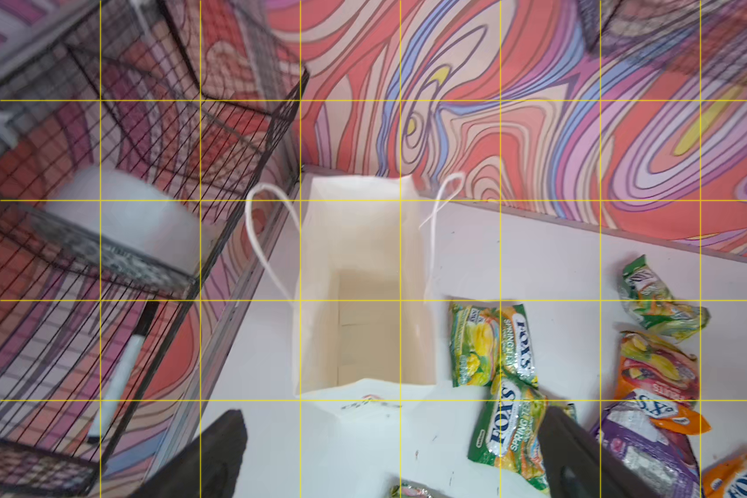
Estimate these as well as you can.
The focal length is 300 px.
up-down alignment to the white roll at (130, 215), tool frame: up by 2 cm
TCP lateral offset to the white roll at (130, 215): left by 17 cm
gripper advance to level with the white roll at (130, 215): 13 cm
